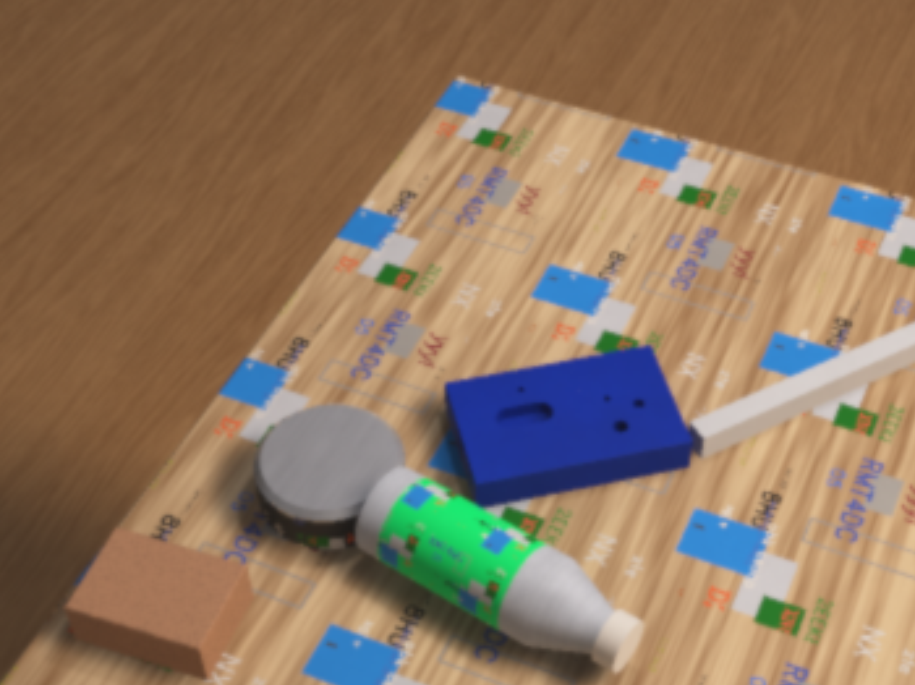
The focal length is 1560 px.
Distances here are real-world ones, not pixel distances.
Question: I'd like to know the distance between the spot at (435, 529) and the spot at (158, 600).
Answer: 149 millimeters

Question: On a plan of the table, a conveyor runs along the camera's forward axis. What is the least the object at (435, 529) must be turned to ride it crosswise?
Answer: 36 degrees

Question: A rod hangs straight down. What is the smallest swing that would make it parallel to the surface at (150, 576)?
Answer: 90 degrees

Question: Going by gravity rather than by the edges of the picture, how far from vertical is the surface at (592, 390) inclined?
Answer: 90 degrees

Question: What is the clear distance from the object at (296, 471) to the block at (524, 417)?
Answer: 34 millimeters

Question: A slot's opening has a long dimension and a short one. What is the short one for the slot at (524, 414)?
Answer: 15 millimeters

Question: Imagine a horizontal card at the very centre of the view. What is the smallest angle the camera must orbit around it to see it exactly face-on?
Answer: 44 degrees

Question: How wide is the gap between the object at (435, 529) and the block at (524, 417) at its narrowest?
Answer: 18 millimeters

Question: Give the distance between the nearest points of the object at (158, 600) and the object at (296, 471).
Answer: 39 millimeters

